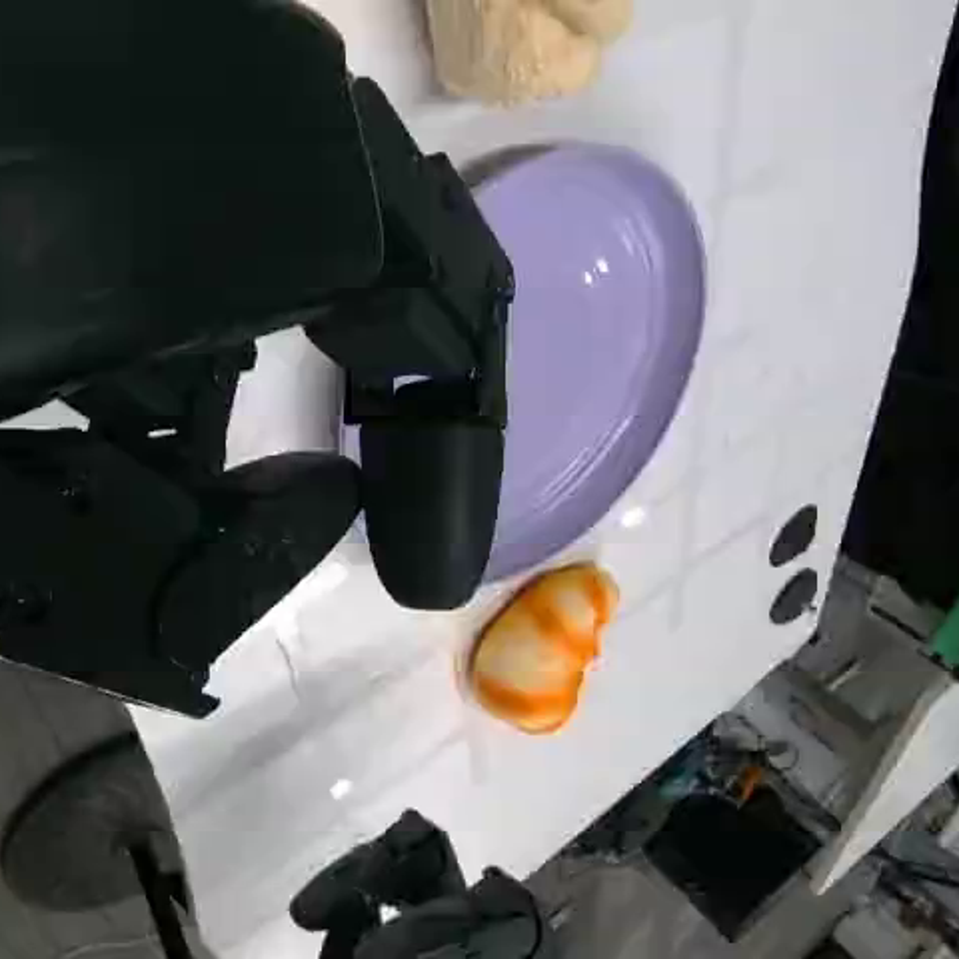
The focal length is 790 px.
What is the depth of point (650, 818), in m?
1.313
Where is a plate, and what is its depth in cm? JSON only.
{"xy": [596, 330], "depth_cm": 35.9}
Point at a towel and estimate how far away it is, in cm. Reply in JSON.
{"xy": [516, 44], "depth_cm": 22.5}
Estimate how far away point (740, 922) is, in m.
2.133
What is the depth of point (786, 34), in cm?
34.6
